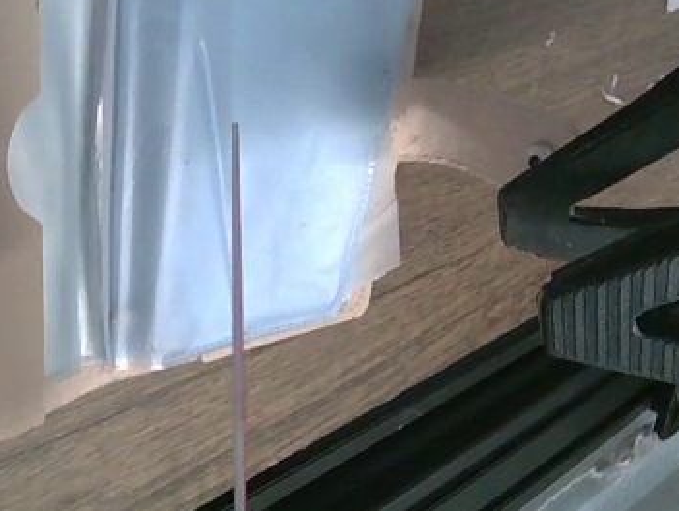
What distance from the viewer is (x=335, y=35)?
0.160 meters

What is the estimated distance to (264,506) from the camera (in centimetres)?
22.6

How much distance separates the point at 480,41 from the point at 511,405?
15.9 centimetres

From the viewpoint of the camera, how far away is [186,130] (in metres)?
0.146

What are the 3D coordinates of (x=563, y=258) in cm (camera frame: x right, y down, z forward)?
(4.9, 0.1, 17.4)

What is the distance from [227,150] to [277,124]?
1.3 cm

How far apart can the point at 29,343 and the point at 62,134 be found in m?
0.039

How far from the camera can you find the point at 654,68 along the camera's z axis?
0.972 ft

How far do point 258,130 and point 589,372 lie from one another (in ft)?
0.804

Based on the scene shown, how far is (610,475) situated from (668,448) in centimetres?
7.3

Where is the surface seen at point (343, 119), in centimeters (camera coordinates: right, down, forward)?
(0.0, -3.0, 16.9)

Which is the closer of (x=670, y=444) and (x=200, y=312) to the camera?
(x=200, y=312)

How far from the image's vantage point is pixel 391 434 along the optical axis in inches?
10.54

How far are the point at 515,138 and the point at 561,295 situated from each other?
7.8cm

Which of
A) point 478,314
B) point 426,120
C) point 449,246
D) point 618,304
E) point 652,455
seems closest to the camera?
point 618,304

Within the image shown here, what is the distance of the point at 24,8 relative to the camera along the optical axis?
0.118m

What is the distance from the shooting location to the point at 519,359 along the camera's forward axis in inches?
12.28

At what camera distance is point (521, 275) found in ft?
0.919

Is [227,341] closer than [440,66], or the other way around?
[227,341]

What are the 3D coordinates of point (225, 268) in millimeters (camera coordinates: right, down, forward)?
(-25, 3, 164)

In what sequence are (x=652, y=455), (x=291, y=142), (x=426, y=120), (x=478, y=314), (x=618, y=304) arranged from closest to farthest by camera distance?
(x=618, y=304) < (x=291, y=142) < (x=426, y=120) < (x=478, y=314) < (x=652, y=455)

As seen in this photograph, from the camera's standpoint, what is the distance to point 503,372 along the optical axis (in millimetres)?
308

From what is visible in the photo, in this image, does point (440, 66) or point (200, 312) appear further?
point (440, 66)
